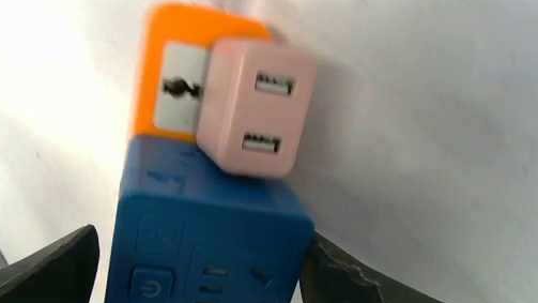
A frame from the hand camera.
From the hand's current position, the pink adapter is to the right.
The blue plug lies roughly 3 centimetres from the fingertips.
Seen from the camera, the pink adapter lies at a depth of 12 centimetres.
